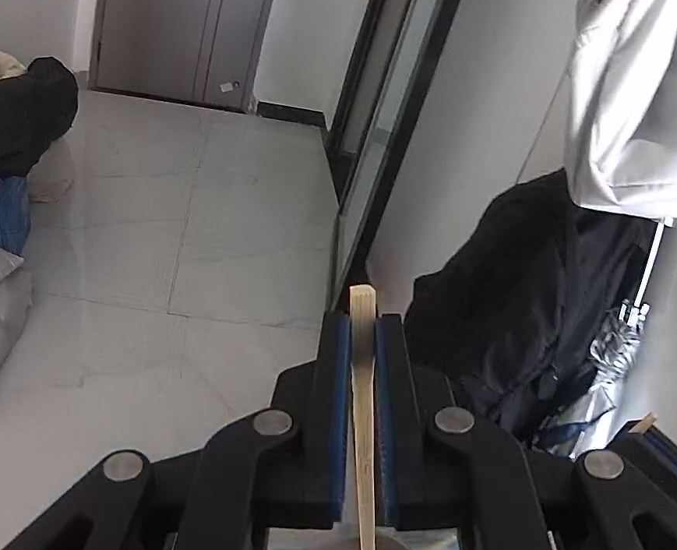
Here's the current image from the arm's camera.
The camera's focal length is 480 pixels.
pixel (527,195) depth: 0.516 metres
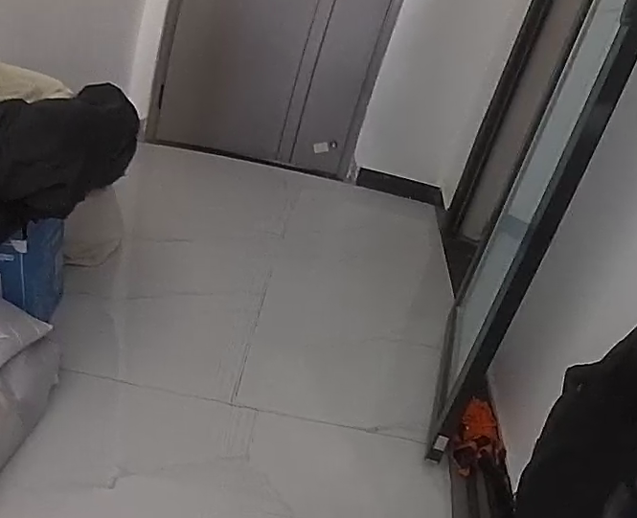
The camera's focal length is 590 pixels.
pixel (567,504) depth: 0.500 metres
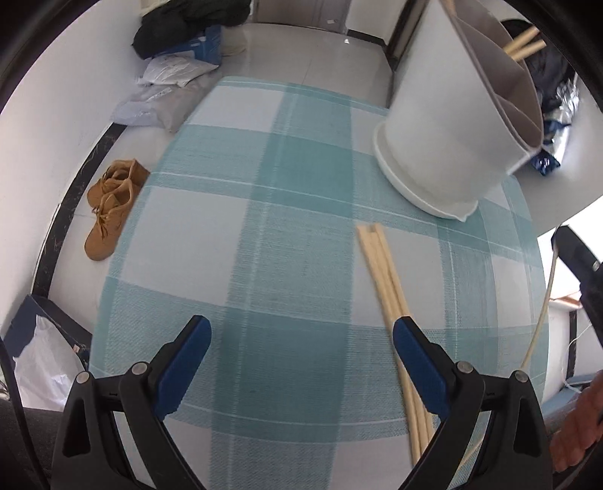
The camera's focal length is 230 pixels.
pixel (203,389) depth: 0.104 metres
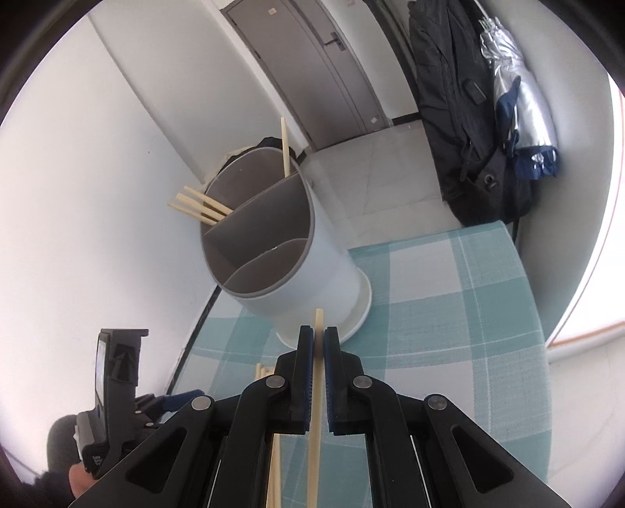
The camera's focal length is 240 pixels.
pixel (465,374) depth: 0.149 metres
